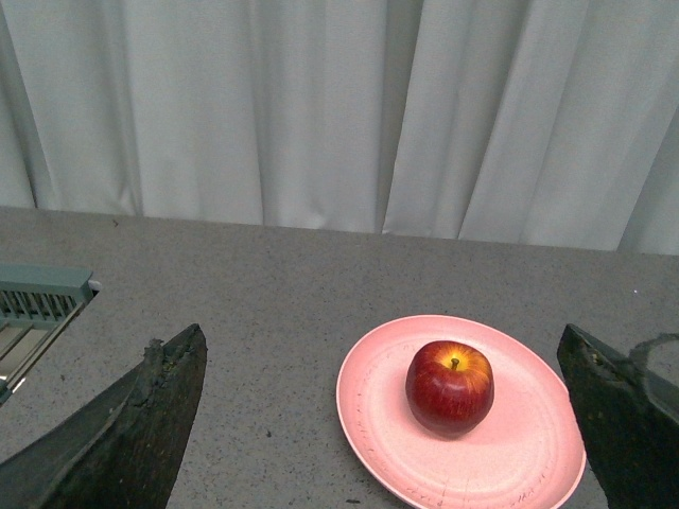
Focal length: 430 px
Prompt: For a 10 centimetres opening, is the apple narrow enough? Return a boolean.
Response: True

